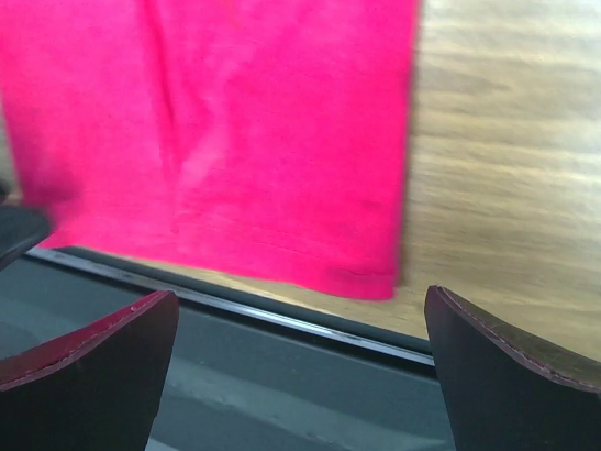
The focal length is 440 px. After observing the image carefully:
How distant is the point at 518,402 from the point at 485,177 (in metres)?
0.102

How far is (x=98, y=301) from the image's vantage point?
28.5cm

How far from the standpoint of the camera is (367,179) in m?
0.179

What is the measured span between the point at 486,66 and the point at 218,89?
10.8 centimetres

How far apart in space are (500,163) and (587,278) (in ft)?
0.183

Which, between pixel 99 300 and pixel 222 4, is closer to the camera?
pixel 222 4

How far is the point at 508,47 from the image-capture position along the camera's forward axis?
146 mm

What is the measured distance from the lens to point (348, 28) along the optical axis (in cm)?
16.2

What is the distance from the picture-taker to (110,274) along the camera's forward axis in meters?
0.275

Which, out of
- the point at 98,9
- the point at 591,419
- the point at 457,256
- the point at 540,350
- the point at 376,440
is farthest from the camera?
the point at 376,440

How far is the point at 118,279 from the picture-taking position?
0.274 meters

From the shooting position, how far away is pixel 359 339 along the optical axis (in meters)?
0.214

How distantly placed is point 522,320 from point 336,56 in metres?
0.131

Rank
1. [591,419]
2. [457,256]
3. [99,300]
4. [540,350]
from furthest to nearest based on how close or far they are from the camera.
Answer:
[99,300]
[457,256]
[540,350]
[591,419]

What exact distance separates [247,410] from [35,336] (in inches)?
7.19

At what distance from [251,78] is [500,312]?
144 mm

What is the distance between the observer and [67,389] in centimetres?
8.4

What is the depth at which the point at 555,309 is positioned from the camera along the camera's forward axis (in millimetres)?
169

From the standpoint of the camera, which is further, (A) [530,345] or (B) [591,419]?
(A) [530,345]

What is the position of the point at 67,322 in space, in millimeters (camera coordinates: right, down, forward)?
(-164, 69, 307)

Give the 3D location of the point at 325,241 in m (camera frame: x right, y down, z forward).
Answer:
(0.011, 0.007, 0.194)

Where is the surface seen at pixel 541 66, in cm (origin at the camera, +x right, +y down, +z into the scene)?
(8.1, -5.3, 14.4)
